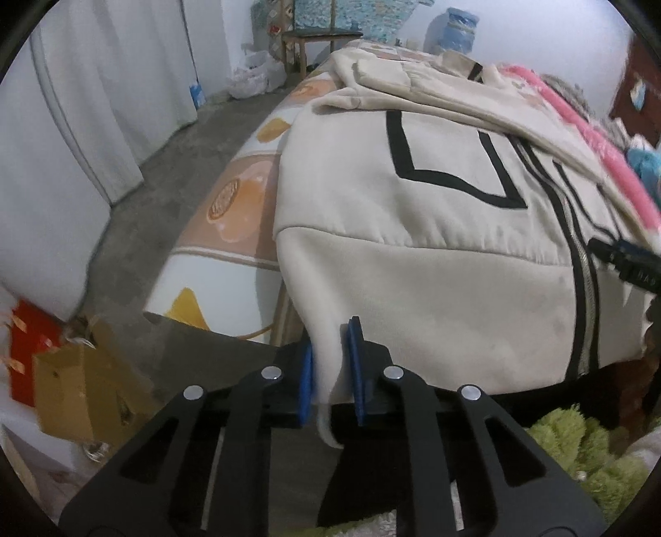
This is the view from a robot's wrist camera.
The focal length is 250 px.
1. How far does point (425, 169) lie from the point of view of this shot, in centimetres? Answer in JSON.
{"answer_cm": 16.8}
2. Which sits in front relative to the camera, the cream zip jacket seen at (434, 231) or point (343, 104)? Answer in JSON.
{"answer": "cream zip jacket seen at (434, 231)"}
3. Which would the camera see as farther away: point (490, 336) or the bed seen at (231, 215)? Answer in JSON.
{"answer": "bed seen at (231, 215)"}
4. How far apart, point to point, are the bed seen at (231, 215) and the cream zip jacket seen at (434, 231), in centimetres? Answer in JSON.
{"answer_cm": 12.8}
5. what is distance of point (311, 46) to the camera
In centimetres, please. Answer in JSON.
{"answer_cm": 138.6}
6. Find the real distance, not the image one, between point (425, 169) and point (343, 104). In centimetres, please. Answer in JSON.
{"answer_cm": 11.3}
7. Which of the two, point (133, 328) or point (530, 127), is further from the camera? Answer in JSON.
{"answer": "point (133, 328)"}
